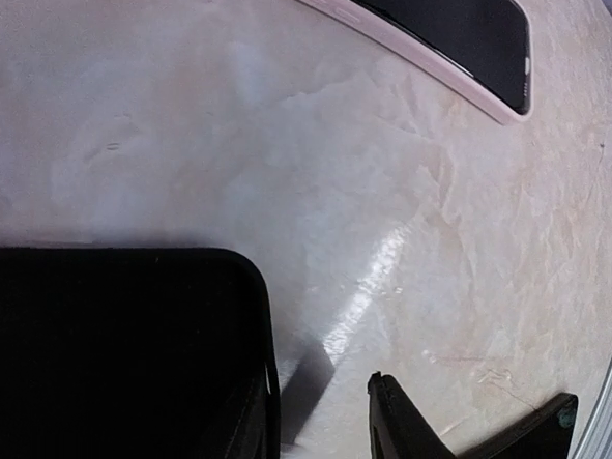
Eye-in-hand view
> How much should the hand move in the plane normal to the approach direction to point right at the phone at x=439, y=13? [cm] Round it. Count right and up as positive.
5, 10
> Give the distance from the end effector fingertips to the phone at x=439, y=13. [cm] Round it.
15
